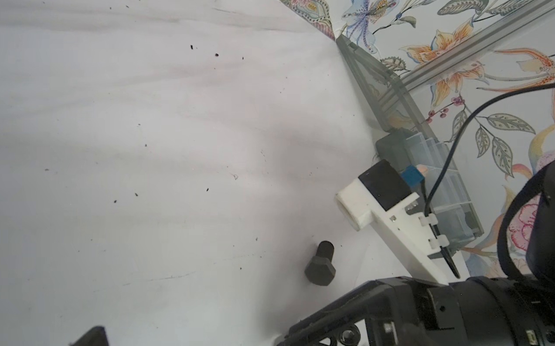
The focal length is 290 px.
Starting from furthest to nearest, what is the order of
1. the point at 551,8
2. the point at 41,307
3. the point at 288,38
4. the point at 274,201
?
1. the point at 551,8
2. the point at 288,38
3. the point at 274,201
4. the point at 41,307

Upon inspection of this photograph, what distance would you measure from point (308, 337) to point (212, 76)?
22.0 centimetres

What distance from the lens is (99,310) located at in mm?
146

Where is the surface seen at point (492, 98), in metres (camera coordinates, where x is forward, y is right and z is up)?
(0.663, 0.453, 0.147)

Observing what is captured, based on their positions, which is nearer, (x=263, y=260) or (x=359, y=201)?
(x=359, y=201)

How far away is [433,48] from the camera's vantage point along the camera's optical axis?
2.464ft

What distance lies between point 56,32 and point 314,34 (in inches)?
15.78

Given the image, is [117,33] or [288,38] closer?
[117,33]

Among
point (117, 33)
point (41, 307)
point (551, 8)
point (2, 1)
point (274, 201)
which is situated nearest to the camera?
point (41, 307)

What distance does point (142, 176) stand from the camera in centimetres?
18.8

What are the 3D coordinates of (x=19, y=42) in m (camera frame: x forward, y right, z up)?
(0.161, -0.151, 0.071)

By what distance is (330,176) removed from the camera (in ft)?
1.212

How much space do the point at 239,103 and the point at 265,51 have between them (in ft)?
0.355

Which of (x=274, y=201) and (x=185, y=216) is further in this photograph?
(x=274, y=201)

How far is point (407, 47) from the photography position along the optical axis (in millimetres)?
727

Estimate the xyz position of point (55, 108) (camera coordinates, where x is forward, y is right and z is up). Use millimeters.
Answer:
(163, -131, 36)

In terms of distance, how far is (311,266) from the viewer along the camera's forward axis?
26.6 centimetres

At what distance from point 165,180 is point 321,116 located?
0.264 metres

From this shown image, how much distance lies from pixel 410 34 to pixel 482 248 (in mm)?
489

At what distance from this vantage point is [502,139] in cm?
70.8

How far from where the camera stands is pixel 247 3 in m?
0.375

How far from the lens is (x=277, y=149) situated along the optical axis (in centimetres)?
30.9

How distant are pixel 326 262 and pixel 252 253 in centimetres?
7.1
